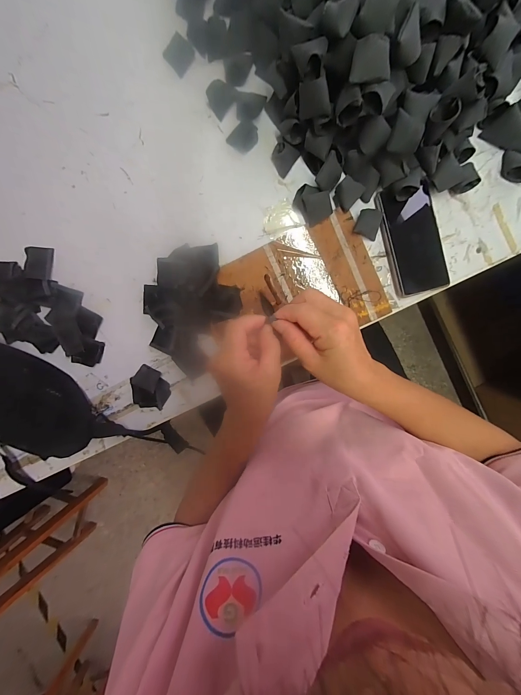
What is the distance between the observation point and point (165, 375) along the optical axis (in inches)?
18.27

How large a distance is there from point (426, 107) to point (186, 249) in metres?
0.368

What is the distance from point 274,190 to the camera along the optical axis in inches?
16.47

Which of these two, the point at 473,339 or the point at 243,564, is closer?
the point at 243,564

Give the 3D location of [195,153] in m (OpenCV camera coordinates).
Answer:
(-0.101, -0.301, 0.419)

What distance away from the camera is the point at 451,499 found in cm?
21.4

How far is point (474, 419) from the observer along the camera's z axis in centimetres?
28.7

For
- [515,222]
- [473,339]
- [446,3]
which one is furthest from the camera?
[473,339]

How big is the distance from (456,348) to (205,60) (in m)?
1.086

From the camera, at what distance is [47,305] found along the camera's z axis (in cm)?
46.3

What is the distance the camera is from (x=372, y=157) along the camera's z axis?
37.3 centimetres

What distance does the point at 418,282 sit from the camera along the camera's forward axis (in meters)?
0.407

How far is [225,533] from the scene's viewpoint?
0.241 m

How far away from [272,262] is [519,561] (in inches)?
15.43

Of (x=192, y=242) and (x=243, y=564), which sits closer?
(x=243, y=564)

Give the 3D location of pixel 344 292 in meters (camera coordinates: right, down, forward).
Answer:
(0.130, -0.086, 0.418)

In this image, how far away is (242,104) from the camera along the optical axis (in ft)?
1.316

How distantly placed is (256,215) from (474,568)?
1.488ft

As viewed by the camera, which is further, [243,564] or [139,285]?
[139,285]

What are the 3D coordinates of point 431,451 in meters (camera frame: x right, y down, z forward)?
(0.158, 0.096, 0.249)

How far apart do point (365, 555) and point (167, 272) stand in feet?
1.394

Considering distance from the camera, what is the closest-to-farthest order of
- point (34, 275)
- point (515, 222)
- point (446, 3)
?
1. point (446, 3)
2. point (515, 222)
3. point (34, 275)
